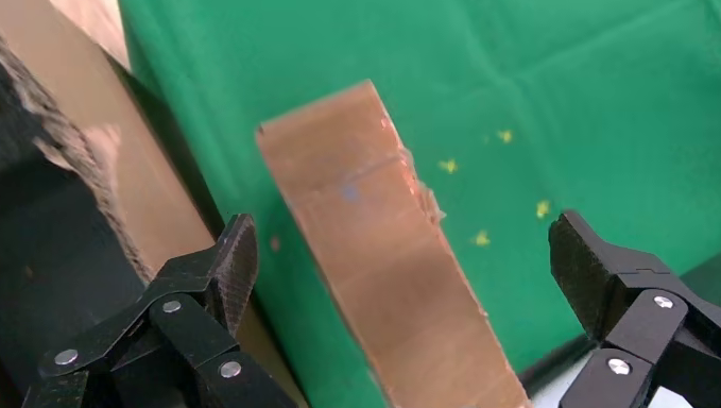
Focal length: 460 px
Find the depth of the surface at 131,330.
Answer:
10.4 cm.
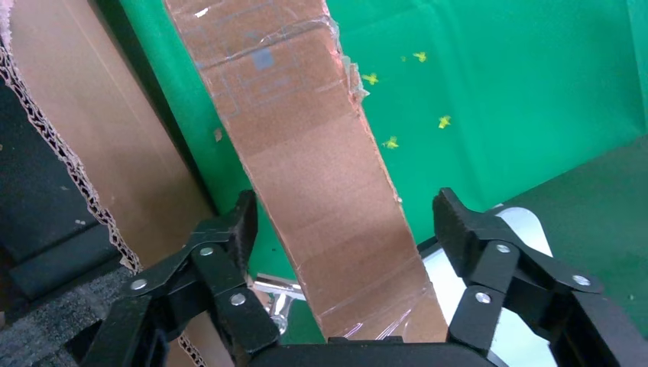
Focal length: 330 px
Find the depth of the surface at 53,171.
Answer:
33.2 cm.
